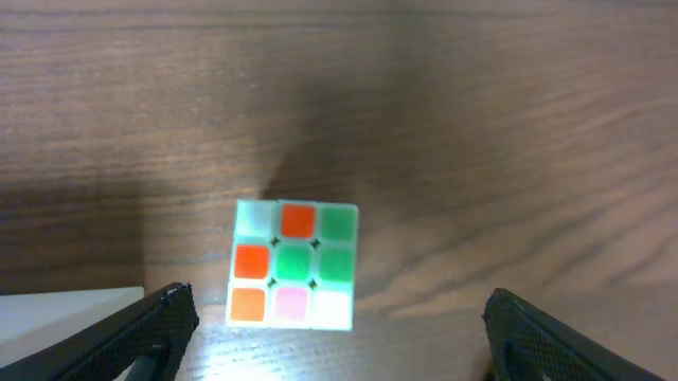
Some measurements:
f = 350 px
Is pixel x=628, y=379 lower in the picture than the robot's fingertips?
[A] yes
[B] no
[A] yes
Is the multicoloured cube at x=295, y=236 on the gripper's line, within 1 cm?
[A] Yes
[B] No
[B] No
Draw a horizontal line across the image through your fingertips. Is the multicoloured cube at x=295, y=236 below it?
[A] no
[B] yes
[A] no
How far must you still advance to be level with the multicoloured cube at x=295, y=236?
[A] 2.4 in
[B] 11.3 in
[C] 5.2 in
[A] 2.4 in
